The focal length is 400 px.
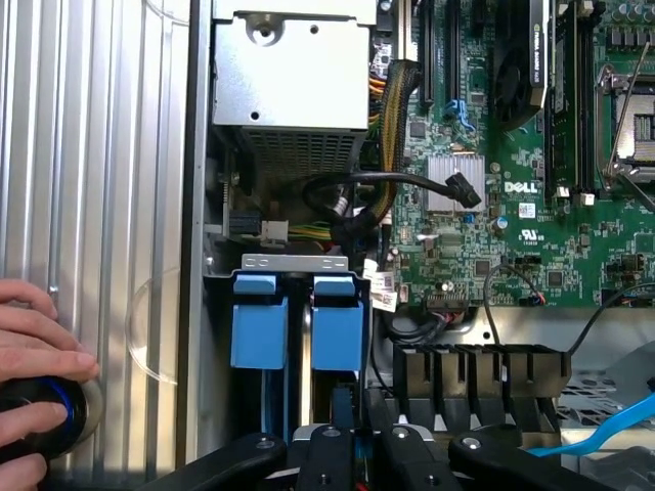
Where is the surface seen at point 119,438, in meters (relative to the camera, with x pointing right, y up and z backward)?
(-0.166, -0.150, -0.318)

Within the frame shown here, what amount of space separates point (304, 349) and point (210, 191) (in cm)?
7.8

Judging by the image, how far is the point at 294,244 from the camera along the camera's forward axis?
24.4 centimetres

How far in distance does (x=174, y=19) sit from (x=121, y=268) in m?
0.21

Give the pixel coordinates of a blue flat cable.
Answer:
[614,417]

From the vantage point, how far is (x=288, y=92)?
16.2 cm

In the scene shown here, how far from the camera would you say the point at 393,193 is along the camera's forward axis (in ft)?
0.77

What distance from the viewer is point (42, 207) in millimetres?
325

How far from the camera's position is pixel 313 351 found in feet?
0.55

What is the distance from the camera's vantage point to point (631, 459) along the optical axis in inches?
7.42

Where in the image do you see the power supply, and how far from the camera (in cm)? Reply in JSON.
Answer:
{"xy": [292, 77], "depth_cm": 16.2}

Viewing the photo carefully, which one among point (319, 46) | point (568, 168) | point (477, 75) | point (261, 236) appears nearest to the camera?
point (319, 46)

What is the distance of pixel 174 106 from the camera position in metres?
0.33

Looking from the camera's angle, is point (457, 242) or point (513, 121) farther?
point (457, 242)

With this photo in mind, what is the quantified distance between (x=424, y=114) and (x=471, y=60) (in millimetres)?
59

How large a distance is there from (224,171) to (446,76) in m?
0.22

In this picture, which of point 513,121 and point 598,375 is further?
point 598,375

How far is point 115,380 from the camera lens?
0.32 metres

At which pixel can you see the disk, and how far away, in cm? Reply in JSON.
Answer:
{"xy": [338, 323], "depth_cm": 16.8}

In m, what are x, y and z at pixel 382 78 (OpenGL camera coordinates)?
(0.043, 0.133, -0.309)

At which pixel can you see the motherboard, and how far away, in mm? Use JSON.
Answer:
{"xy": [532, 153], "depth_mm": 318}
